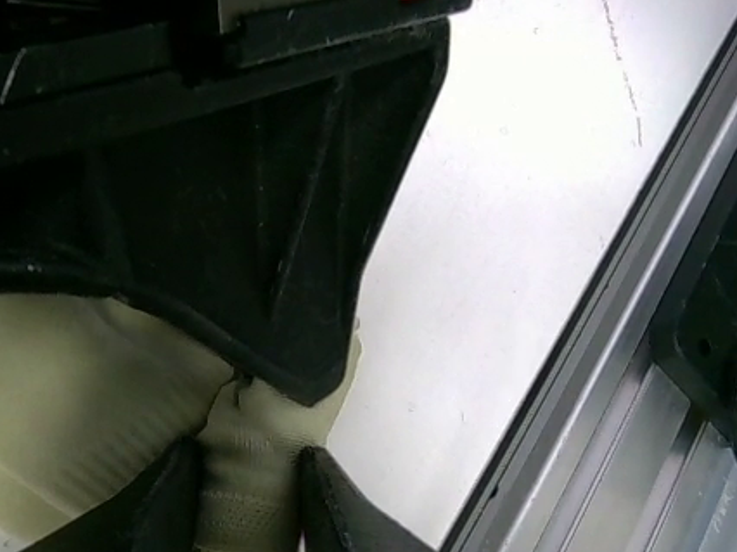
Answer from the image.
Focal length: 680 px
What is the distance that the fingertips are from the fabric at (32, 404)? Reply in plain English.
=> I'd put it at 5 centimeters.
